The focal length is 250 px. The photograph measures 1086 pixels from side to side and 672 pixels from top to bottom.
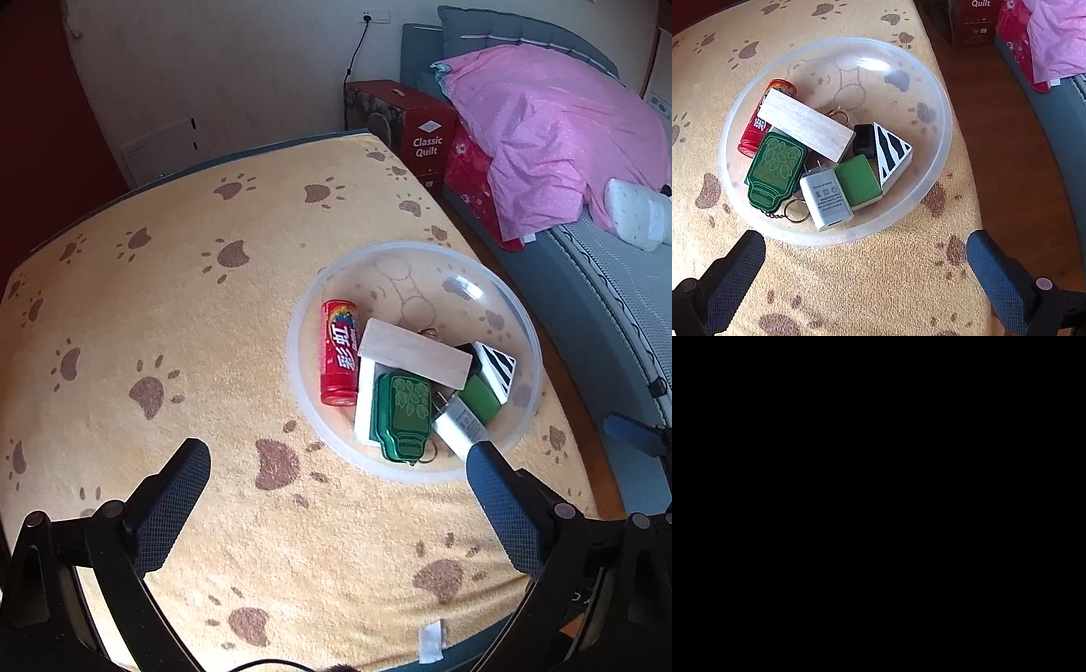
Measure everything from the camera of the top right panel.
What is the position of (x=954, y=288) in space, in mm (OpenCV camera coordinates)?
(62, 98, 178)

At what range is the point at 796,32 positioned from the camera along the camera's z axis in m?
0.328

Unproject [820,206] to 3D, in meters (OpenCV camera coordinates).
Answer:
(-0.044, 0.029, 0.181)

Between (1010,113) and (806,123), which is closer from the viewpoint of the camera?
(806,123)

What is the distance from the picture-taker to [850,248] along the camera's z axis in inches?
7.81

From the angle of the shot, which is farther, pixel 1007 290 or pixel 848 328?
pixel 848 328

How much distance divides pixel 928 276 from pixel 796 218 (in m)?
0.125

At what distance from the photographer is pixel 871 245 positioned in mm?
199

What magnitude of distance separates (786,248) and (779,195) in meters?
0.052

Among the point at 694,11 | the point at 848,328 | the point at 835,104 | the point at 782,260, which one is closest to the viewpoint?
the point at 848,328

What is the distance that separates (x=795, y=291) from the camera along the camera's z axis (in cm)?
18.5

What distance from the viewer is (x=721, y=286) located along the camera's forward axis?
6.5cm

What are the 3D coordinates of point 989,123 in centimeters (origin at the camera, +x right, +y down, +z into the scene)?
(50.5, -20.3, 104.0)

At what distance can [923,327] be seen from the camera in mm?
167

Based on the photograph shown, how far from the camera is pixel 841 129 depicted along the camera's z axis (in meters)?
0.198

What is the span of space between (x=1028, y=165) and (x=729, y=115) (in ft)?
3.546

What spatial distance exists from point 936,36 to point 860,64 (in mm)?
1288

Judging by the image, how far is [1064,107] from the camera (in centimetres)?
79.1

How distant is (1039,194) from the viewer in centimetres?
87.7

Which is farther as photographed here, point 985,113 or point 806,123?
point 985,113

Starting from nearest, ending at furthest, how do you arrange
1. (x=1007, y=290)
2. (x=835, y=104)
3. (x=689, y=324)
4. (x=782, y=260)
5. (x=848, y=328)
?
(x=689, y=324) < (x=1007, y=290) < (x=848, y=328) < (x=782, y=260) < (x=835, y=104)

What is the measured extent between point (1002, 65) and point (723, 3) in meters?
1.667

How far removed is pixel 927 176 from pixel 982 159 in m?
0.882
